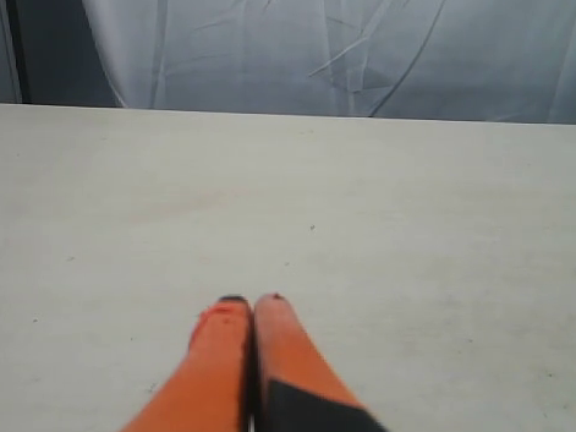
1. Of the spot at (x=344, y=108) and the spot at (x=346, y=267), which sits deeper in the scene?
spot at (x=344, y=108)
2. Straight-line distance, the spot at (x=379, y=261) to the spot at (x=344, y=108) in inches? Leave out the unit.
14.8
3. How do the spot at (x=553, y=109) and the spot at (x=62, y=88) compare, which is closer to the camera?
spot at (x=553, y=109)
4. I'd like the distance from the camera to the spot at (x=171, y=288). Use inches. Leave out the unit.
16.4
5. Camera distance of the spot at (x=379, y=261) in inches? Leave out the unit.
18.2
